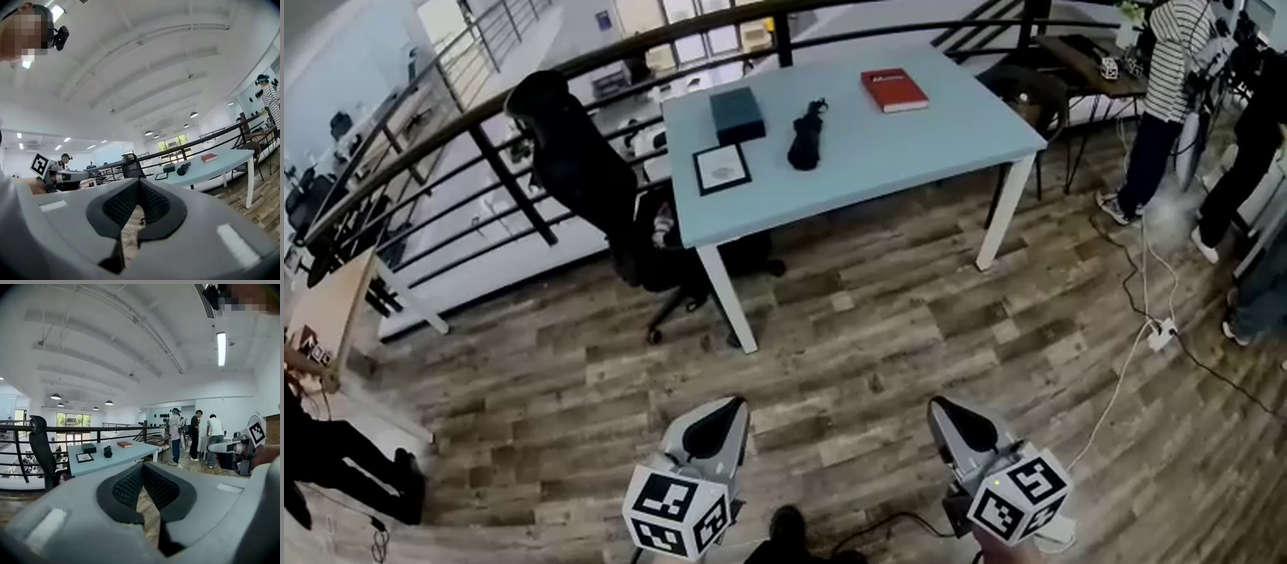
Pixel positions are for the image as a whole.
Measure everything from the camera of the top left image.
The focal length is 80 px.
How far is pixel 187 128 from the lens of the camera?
7.179 meters

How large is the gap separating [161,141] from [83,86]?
7194 millimetres

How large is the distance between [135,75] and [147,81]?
0.684 meters

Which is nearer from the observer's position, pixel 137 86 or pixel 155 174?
pixel 155 174

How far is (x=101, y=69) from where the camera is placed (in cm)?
171.3

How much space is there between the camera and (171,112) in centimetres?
592.1

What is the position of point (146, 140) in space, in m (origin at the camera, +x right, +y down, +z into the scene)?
(0.654, 0.026, 7.838)

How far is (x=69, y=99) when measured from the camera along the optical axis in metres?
2.180

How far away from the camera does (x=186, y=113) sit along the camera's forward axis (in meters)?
6.230

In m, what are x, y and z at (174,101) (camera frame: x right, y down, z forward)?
(2.215, -2.449, 4.728)

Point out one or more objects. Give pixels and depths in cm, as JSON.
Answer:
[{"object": "umbrella", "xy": [183, 168], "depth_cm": 80.3}]

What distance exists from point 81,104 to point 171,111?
5.730 metres

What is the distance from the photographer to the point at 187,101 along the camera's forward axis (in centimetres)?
491.3

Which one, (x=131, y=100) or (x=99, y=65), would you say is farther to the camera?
(x=131, y=100)

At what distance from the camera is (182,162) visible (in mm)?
1286

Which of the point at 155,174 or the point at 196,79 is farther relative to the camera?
the point at 196,79

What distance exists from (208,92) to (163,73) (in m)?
3.079

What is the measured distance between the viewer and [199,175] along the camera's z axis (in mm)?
619
